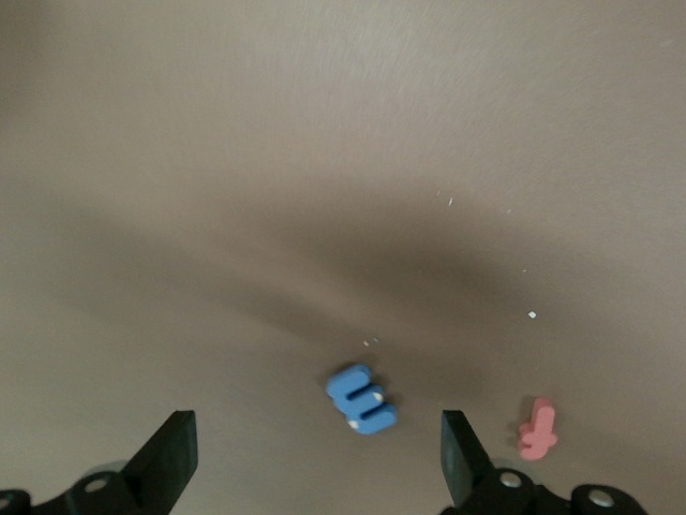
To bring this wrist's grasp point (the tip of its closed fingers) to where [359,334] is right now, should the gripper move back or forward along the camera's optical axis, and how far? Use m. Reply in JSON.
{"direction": "forward", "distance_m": 0.051}

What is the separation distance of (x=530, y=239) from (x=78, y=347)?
0.248m

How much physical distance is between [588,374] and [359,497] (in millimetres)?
147

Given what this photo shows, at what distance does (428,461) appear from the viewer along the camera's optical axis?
235 millimetres

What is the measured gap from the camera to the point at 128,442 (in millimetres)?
250

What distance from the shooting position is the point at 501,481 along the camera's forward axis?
103 millimetres

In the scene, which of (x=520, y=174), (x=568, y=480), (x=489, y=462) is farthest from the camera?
(x=568, y=480)

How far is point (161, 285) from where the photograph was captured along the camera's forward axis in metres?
0.218

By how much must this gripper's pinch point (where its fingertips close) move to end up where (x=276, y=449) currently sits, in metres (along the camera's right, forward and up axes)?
(-0.031, 0.077, -0.047)

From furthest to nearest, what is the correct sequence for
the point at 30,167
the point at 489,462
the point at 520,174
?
1. the point at 30,167
2. the point at 520,174
3. the point at 489,462

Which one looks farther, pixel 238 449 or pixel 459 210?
pixel 238 449

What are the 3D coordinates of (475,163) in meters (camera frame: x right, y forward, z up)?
(0.058, 0.186, 0.044)

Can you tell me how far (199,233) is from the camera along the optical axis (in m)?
0.207

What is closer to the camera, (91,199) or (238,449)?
(91,199)

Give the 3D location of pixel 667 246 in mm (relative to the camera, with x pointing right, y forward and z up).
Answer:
(147, 188, 7)

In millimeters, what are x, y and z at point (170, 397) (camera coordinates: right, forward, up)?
(-101, 238, -78)

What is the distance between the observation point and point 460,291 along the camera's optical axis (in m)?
0.204

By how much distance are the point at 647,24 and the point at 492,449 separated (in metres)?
0.211

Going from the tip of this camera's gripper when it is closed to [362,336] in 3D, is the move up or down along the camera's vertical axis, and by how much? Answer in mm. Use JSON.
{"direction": "up", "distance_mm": 24}

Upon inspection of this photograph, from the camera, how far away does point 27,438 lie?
0.256m

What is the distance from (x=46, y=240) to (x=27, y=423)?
0.122m

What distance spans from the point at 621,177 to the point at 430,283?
96 mm

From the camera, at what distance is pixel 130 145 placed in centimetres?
19.8

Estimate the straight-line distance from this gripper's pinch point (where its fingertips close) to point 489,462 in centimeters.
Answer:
7.0

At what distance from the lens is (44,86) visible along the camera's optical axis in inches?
7.62

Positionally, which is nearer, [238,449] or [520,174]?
[520,174]

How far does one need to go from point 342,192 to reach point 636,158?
0.129 meters
